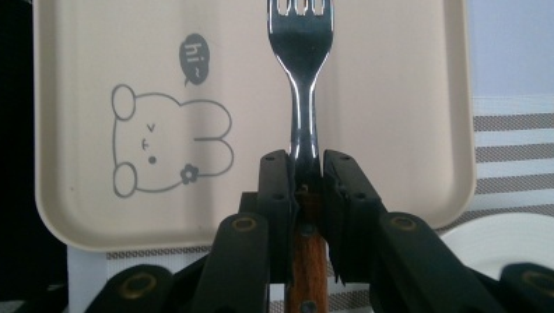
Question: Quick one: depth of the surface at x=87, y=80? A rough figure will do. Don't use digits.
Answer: Seven inches.

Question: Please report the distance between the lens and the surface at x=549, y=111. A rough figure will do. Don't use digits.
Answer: Nine inches.

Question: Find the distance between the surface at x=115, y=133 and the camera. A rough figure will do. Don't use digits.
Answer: Seven inches.

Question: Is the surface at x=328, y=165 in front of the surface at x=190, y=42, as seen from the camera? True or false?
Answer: True.

